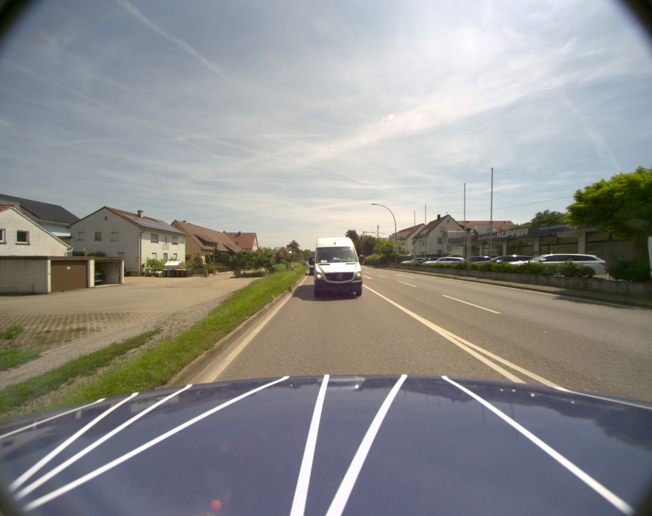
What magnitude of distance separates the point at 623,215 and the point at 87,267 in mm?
30775

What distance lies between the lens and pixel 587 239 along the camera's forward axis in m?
19.9

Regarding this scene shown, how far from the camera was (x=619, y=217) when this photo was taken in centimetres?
768

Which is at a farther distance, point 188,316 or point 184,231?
point 184,231

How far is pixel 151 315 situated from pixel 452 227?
193ft

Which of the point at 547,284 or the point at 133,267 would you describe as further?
the point at 133,267

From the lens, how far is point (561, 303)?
24.9ft

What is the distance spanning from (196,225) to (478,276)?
5708cm

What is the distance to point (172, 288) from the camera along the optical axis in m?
18.8

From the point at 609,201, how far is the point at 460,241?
27.3 metres

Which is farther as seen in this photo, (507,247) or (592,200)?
(507,247)

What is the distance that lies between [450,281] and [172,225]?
51.5 m

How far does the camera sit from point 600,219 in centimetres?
818

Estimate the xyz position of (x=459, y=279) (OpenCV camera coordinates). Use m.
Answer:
(8.77, 1.26, 15.17)

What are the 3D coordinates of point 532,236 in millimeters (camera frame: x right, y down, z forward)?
(20607, -2430, 23042)

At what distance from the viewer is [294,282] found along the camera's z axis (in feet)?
47.6

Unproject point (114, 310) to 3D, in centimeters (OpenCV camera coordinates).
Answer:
(-930, 218, 999)

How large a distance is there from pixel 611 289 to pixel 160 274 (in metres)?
39.4

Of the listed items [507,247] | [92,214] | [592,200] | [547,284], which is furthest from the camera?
[92,214]

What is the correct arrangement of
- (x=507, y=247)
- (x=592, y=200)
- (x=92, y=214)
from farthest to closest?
(x=92, y=214)
(x=507, y=247)
(x=592, y=200)

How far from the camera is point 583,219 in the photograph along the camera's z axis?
8.52 m

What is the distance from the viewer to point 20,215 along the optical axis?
727 inches

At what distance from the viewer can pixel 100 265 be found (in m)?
21.2
